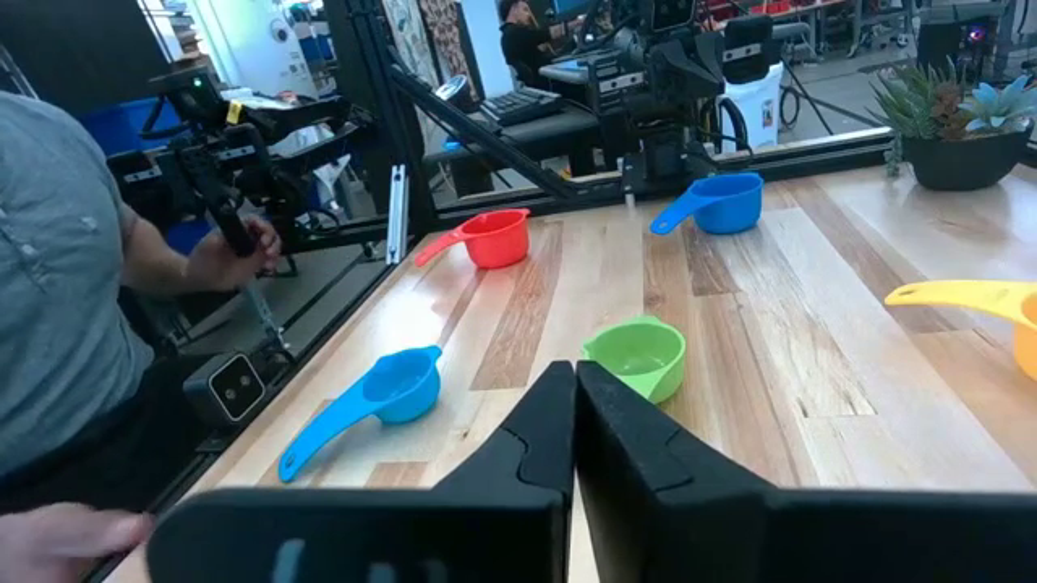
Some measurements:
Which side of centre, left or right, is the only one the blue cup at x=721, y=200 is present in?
Right

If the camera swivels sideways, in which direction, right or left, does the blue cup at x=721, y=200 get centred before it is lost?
Right

